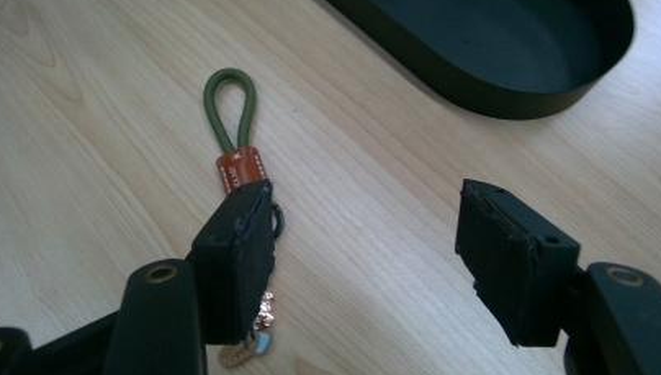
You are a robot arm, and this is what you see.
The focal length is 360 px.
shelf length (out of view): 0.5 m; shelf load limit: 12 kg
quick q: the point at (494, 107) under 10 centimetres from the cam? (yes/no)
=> no
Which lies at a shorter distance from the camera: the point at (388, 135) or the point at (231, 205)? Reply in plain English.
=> The point at (231, 205) is in front.
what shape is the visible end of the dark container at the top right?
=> it has a rounded end.
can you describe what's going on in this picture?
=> a black two-jawed gripper is held open over a light wood-grain surface. a keychain with a green cord loop and a brown sleeve lies partly behind the left jaw. part of a dark, shallow tray shows at the top right.
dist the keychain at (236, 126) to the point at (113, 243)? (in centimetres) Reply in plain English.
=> Estimated: 9.7 centimetres.
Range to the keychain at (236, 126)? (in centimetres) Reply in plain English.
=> 22.9 centimetres from the camera.
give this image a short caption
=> gripper reaching over a keychain on a table
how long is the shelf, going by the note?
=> 0.5 m
